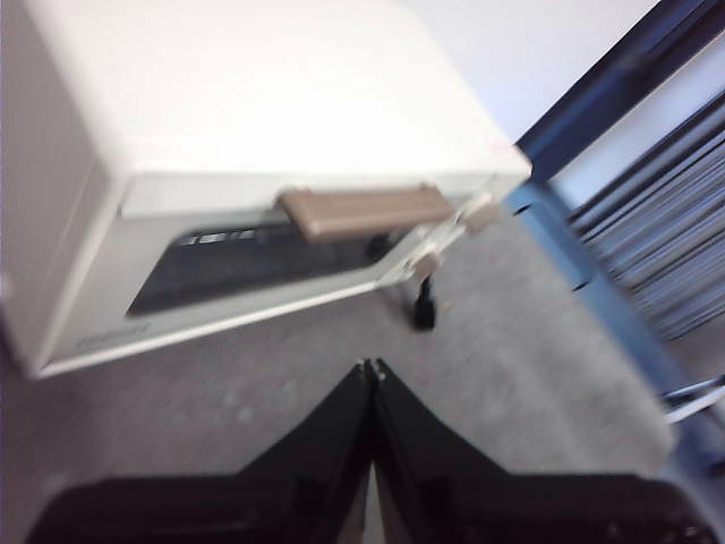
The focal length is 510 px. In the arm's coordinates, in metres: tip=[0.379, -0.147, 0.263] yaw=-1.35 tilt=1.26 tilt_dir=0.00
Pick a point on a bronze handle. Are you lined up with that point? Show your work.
Bronze handle: pixel (363, 212)
Spot straight below the gripper: below the picture
Gap right in the picture ≈ 0.030 m
Gap up in the picture ≈ 0.160 m
Picture right, in the arm's axes = (cos(yaw), sin(yaw)) = (cos(-1.35), sin(-1.35)) = (0.219, -0.976)
Picture up, in the arm's axes = (-sin(yaw), cos(yaw)) = (0.976, 0.219)
Move = gap right × picture right + gap up × picture up = 0.030 × (0.219, -0.976) + 0.160 × (0.976, 0.219) = (0.163, 0.006) m
Goal = tip + move = (0.379, -0.147) + (0.163, 0.006) = (0.542, -0.141) m
Distance to move = √(0.163² + 0.006²) = 0.163 m
Lined up (within 0.02 m)? 0.163 ≥ 0.02, so no
